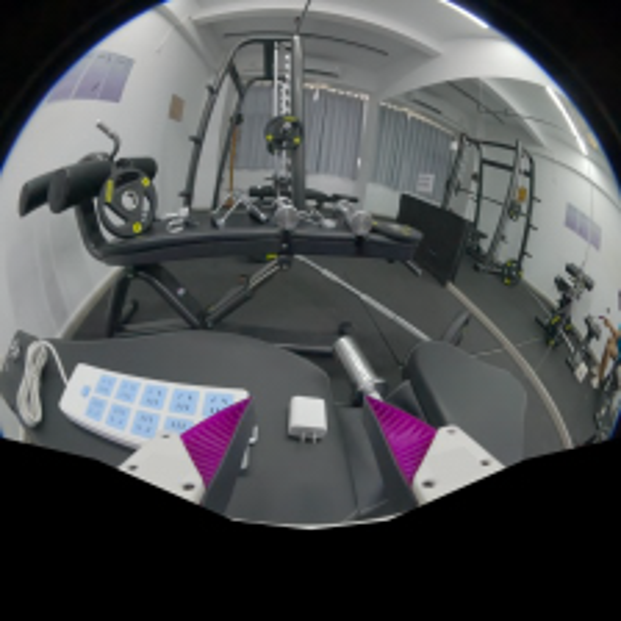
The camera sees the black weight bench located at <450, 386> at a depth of 35.0 cm.
